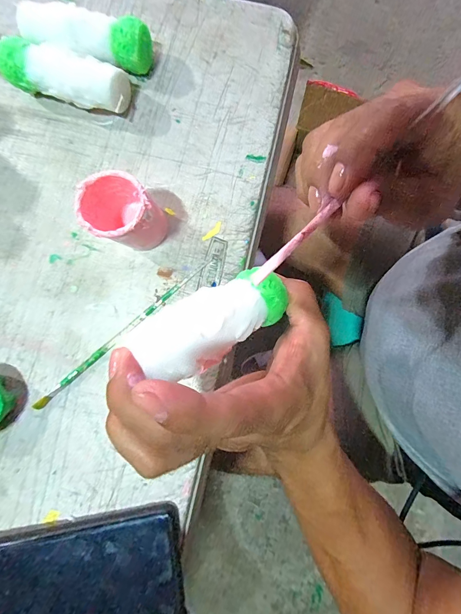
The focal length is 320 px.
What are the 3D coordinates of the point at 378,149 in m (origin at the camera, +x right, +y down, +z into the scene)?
(0.073, -0.078, 0.137)

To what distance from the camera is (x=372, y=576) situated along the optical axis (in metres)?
0.273

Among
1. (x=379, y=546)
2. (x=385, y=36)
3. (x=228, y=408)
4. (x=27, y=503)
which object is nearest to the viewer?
(x=228, y=408)

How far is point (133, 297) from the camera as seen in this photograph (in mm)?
299

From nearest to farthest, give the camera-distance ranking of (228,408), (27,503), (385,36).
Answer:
1. (228,408)
2. (27,503)
3. (385,36)

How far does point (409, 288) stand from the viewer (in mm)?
319

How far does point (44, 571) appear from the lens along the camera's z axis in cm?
28.4

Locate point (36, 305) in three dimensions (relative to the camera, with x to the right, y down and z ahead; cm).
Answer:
(-16.9, -0.7, 31.1)

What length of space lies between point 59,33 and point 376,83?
115.2 cm

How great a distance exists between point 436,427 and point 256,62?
0.379 m

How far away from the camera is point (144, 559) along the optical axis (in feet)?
0.931

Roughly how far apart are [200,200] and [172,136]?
0.072 metres

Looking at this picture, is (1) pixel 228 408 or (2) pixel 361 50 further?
(2) pixel 361 50

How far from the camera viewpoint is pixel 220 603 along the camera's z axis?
101.5 centimetres

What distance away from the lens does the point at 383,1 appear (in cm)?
100.6

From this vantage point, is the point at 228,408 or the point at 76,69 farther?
the point at 76,69

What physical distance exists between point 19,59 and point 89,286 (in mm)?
209

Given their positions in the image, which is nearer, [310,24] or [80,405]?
[80,405]

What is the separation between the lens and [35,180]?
1.034ft

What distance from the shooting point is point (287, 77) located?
287 millimetres

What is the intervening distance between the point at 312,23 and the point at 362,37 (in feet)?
0.650

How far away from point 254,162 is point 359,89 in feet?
3.565

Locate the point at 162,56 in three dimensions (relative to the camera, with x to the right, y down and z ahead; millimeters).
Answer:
(-67, -257, 302)
